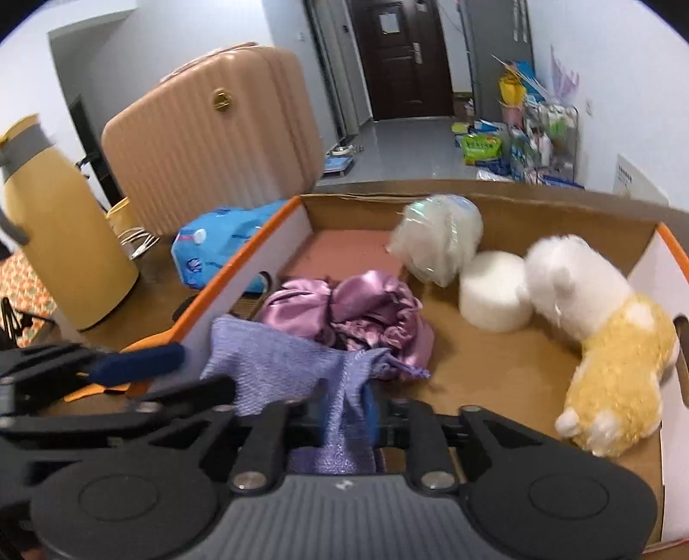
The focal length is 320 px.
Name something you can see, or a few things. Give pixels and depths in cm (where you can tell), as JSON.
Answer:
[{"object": "yellow flask", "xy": [56, 228]}, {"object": "shiny purple satin cloth", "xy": [358, 310], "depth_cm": 18.9}, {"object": "wrapped white ball", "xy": [439, 237], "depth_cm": 19.5}, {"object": "white round puff", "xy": [495, 297], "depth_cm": 19.5}]

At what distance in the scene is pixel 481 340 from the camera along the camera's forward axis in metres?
0.207

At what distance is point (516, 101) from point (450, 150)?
94.9cm

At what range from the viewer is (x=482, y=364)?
19.4 cm

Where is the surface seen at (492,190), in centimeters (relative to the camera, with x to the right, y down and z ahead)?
(19.0, -15.6, 36.3)

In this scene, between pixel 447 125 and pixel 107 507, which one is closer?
pixel 107 507

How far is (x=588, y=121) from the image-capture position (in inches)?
40.83

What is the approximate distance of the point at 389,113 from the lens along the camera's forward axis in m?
3.830

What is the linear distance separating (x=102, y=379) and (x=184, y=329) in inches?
2.53

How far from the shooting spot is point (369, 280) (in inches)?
7.38

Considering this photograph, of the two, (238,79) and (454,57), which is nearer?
(238,79)

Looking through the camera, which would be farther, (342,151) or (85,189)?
(342,151)

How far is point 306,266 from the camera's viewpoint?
258 mm

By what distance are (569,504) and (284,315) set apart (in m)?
0.188

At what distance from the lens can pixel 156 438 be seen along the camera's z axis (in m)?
0.068

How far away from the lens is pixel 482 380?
0.610 feet

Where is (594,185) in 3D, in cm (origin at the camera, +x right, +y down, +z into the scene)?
(122.1, -61.7, 113.2)

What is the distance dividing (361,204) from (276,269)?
0.296ft
